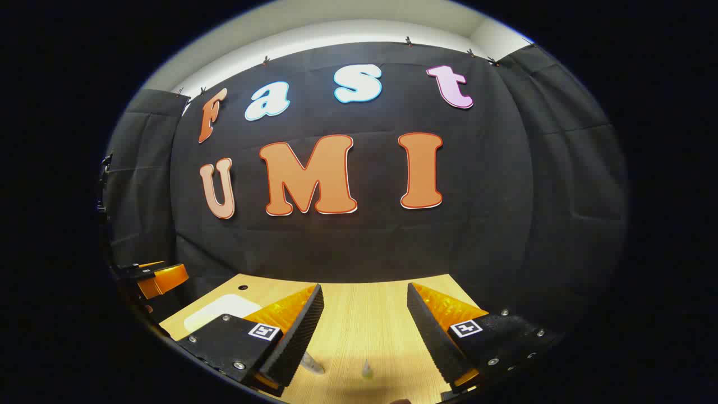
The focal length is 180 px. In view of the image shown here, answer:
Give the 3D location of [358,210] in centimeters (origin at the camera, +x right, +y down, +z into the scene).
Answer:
(0.1, 1.0, 62.9)

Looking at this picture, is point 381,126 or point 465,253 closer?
point 381,126

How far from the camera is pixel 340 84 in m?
0.521

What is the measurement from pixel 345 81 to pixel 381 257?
0.782m

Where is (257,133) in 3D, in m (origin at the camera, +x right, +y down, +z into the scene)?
(-0.402, -0.332, 0.578)

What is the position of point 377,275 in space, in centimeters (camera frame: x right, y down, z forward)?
(8.0, 31.9, 70.1)

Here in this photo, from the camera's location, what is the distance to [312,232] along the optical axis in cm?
66.5

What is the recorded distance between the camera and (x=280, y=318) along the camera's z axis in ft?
0.283

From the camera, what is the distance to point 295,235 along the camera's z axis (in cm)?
67.4

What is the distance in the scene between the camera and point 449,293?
0.530 meters

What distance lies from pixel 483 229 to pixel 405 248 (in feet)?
1.149

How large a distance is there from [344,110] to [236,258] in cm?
92.7

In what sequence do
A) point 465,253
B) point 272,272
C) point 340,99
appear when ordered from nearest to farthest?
point 340,99 → point 465,253 → point 272,272

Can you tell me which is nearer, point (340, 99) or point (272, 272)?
point (340, 99)

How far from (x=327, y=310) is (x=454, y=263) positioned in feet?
1.812

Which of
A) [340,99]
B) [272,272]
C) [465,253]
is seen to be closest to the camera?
[340,99]

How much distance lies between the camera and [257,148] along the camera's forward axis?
1.934 feet

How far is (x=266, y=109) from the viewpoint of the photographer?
557mm

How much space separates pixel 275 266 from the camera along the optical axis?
0.735 metres

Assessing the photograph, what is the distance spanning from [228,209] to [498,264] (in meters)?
1.237

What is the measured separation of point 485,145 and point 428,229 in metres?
0.445

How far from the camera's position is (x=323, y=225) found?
0.652 m

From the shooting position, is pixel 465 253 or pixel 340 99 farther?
pixel 465 253
